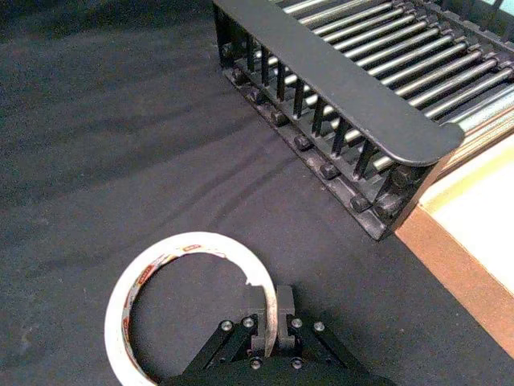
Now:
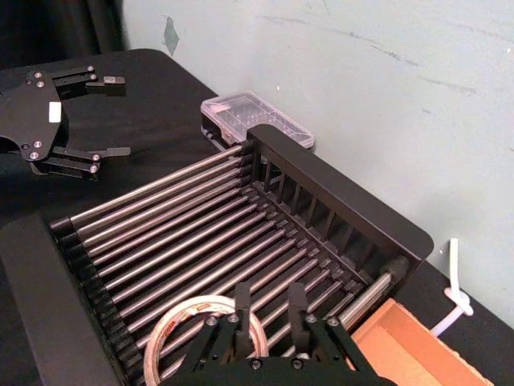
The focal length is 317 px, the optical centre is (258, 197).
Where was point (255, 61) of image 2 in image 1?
out of view
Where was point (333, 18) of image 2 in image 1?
out of view
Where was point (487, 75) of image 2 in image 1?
out of view
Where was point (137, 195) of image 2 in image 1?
out of view
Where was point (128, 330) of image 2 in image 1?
[306, 100]
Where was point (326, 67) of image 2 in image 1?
out of view
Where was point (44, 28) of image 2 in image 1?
out of view
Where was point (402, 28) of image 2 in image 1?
out of view
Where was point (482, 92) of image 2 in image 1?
out of view
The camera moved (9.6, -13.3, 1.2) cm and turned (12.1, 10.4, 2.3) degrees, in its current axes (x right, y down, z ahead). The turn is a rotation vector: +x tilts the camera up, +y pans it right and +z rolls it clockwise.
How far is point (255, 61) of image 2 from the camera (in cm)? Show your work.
Match in image 1: out of view, so can't triangulate
Estimated depth ≈ 46.1 cm
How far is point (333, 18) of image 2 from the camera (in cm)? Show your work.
Match in image 1: out of view, so can't triangulate
Estimated depth ≈ 33.4 cm
